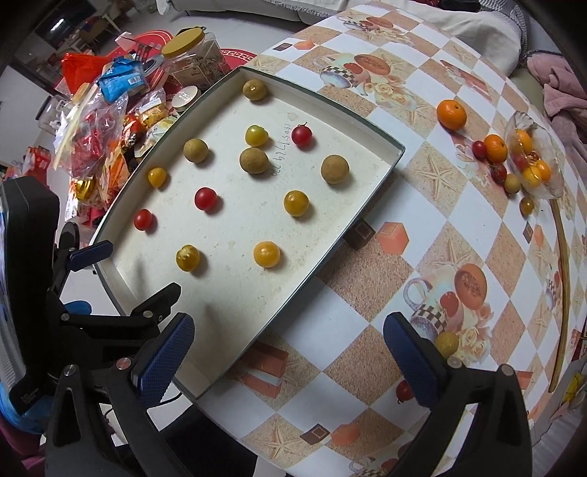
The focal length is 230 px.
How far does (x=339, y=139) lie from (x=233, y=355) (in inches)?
9.19

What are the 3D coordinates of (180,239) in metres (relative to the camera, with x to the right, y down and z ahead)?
(-0.108, -0.011, 0.209)

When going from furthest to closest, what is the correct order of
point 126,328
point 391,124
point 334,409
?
point 391,124, point 334,409, point 126,328

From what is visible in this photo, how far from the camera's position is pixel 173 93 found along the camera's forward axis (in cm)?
49.6

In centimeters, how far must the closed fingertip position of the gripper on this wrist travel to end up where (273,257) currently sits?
6.1

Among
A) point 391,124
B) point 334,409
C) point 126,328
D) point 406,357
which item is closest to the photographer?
point 406,357

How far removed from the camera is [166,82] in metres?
0.50

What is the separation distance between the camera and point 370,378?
177 millimetres

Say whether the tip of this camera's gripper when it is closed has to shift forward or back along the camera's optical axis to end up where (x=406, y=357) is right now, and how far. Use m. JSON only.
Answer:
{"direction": "back", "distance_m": 0.048}

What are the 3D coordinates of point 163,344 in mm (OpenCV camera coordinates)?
(-52, 40, 78)

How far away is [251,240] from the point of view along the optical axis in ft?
0.65

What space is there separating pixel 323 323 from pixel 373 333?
0.155 feet

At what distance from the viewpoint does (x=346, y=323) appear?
0.19 metres

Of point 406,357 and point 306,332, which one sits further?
point 306,332

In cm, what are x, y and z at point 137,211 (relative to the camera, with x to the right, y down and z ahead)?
(-18.0, -4.6, 22.2)

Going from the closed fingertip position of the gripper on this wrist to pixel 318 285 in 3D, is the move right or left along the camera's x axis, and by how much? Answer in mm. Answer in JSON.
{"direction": "right", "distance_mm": 25}

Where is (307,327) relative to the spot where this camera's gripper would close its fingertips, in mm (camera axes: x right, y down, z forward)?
(16, 32, 61)

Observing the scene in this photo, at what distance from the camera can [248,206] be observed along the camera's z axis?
0.666 ft

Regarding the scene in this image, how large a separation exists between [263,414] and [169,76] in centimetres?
86.3

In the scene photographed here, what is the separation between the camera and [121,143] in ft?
1.18

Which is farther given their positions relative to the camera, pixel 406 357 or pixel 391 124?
pixel 391 124

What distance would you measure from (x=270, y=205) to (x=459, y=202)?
7.68 inches

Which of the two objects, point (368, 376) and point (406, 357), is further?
point (368, 376)

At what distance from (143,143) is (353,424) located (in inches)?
23.53

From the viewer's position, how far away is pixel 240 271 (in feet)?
0.65

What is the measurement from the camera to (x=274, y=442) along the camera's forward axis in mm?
177

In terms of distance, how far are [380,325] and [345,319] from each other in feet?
0.11
